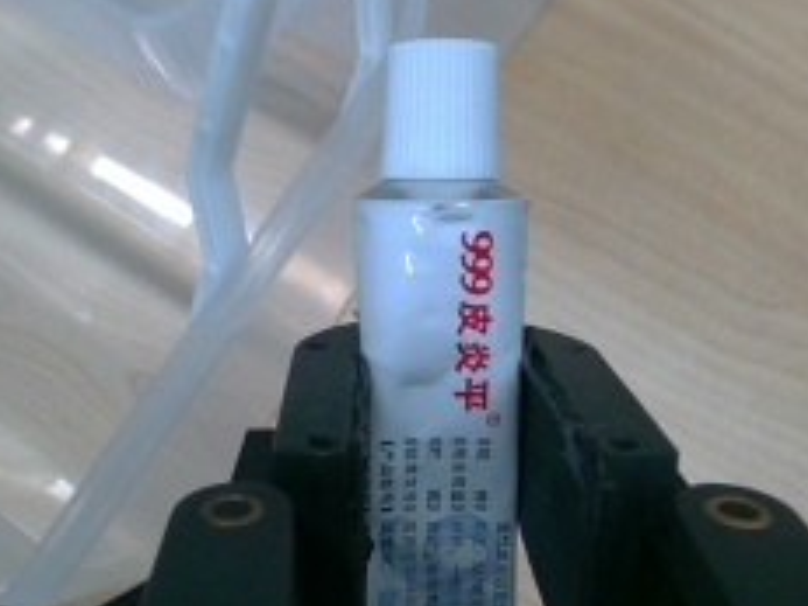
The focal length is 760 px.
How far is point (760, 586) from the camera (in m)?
0.060
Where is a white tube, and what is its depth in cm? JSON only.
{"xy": [438, 394], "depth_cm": 9.0}
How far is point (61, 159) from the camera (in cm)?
27.4
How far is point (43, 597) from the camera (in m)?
0.239
